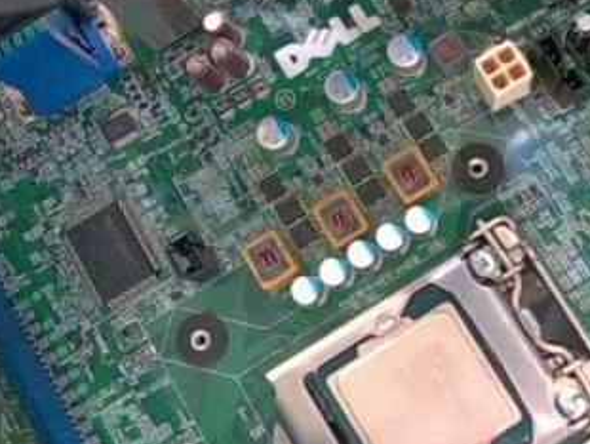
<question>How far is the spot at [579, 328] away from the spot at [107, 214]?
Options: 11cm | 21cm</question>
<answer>11cm</answer>
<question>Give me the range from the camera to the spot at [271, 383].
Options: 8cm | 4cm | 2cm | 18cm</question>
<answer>18cm</answer>
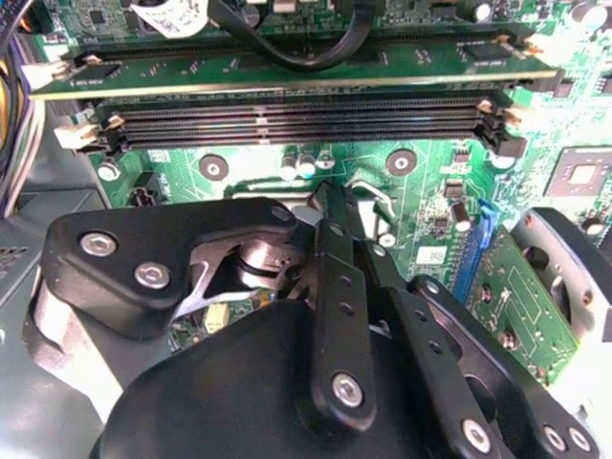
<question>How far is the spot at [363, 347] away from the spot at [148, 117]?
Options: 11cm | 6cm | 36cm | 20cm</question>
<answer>11cm</answer>
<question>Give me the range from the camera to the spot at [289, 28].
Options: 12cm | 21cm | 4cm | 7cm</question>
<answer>12cm</answer>
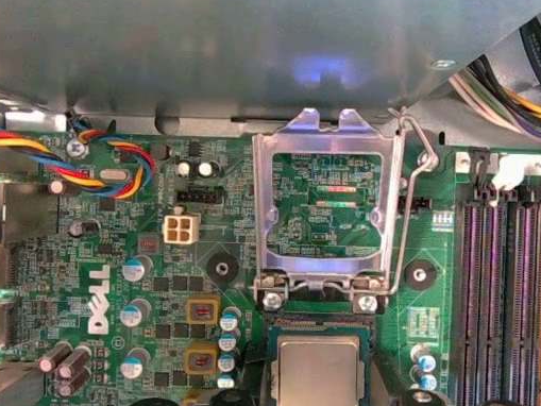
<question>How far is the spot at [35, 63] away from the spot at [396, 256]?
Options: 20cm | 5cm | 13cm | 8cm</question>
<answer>13cm</answer>
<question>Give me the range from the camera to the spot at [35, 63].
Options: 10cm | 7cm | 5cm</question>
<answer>10cm</answer>
